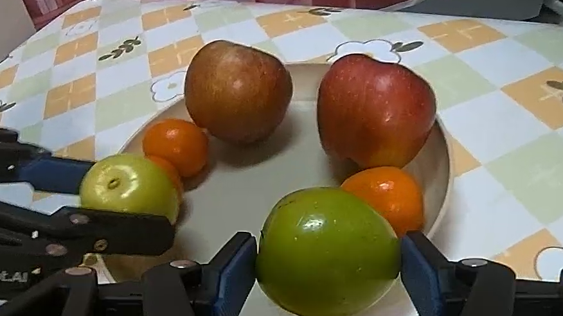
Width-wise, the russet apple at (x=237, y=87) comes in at 6.3 centimetres.
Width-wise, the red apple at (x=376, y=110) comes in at 6.0 centimetres.
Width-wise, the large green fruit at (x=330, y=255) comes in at 4.0 centimetres.
